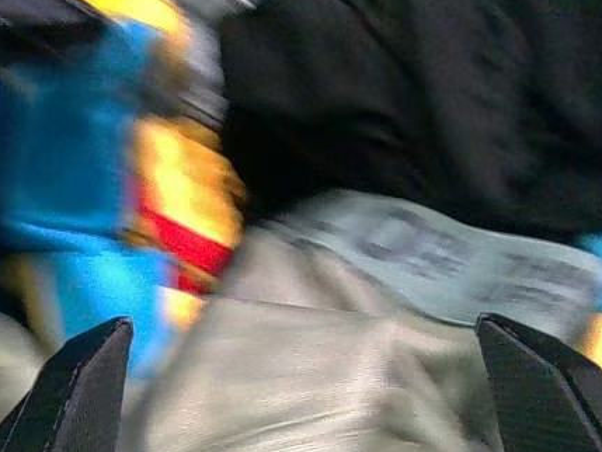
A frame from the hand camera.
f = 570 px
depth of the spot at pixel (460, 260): 20.5 cm
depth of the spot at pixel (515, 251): 20.4 cm
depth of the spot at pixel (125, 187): 18.2 cm
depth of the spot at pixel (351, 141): 22.3 cm
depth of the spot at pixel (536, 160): 21.2 cm
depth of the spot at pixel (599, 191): 20.7 cm
